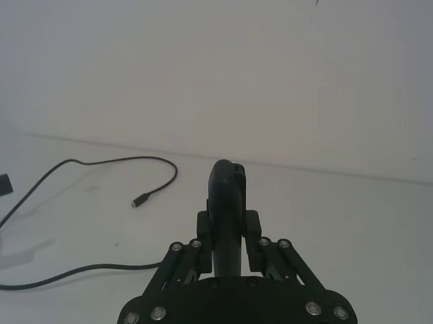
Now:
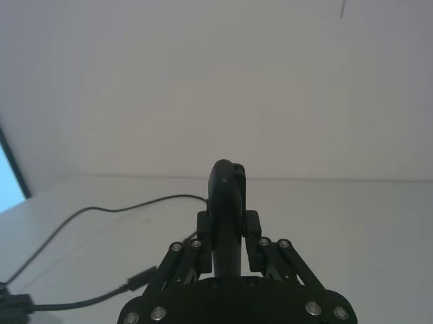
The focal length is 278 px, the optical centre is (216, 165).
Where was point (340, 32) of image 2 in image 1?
[316, 18]
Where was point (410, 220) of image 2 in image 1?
[353, 209]
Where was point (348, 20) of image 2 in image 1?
[325, 7]
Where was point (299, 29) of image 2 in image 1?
[276, 7]
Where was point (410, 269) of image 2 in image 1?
[347, 252]
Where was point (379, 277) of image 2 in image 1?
[319, 258]
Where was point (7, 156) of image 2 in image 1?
out of view
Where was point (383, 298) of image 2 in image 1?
[321, 277]
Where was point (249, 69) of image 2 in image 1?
[221, 41]
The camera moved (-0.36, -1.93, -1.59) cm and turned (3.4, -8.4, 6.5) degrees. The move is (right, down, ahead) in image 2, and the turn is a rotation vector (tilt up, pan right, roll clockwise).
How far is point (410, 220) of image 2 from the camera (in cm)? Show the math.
Match in image 1: (353, 209)
Lens distortion: small
With the camera's turn undone = (353, 209) rotated by (-3.4, 8.4, -6.5) degrees = (415, 211)
Disparity in y = 211 - 220 = -9 px, too small to triangulate
Estimated depth ≈ 46.9 cm
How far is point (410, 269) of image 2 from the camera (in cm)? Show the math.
Match in image 1: (347, 252)
Lens distortion: small
With the camera's turn undone = (347, 252) rotated by (-3.4, 8.4, -6.5) degrees = (416, 260)
Disparity in y = 260 - 269 = -9 px, too small to triangulate
Estimated depth ≈ 38.5 cm
